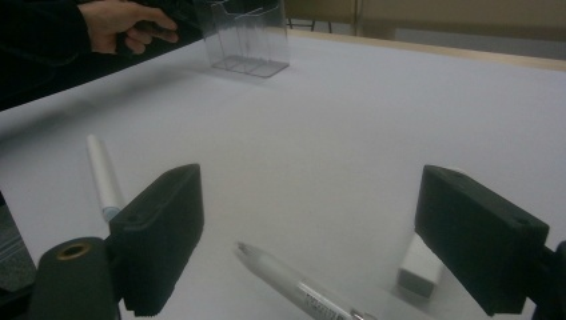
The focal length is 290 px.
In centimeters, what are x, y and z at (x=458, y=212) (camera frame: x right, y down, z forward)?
(4.7, 1.4, 7.7)

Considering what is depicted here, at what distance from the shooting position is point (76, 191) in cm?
26.9

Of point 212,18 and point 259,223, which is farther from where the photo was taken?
point 212,18

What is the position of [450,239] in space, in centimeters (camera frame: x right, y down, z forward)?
(4.7, 2.2, 8.1)

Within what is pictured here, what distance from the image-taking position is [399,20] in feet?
5.307

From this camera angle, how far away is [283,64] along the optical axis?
0.446 m

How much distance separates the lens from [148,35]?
1.408 feet

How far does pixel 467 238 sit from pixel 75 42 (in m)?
0.461

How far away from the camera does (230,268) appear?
7.46 inches

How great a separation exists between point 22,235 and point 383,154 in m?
0.312

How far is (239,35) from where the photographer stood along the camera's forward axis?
1.373ft

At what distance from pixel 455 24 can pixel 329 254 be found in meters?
1.721

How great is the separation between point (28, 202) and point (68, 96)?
252 millimetres

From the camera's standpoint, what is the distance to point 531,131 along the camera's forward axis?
261 mm

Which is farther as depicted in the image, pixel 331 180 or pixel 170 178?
pixel 331 180

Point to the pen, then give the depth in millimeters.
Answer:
[294,287], 174 millimeters

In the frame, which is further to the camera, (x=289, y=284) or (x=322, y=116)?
(x=322, y=116)

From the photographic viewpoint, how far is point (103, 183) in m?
0.261
